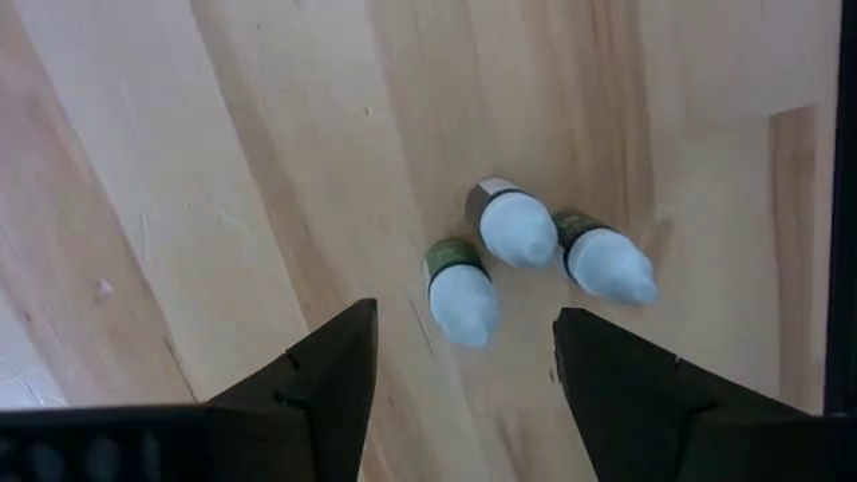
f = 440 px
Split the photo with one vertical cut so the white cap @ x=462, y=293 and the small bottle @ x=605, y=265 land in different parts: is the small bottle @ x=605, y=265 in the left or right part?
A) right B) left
A) right
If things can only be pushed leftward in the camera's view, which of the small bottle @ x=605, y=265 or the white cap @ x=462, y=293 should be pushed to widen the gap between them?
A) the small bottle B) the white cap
B) the white cap
